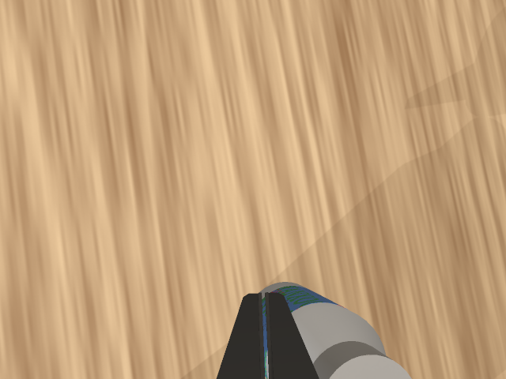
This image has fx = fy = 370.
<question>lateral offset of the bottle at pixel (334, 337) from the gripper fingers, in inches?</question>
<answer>It comes to 0.9 inches to the right.</answer>
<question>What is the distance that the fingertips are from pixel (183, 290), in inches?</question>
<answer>3.7 inches in a straight line.</answer>
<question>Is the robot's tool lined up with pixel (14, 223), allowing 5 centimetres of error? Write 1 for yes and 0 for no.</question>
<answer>0</answer>
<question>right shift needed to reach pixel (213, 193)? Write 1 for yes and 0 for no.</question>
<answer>0</answer>
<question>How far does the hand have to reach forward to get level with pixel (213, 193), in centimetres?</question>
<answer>Pixel (213, 193) is 9.4 centimetres ahead.</answer>
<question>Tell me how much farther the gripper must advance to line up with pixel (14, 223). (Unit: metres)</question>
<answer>0.072 metres or so.</answer>
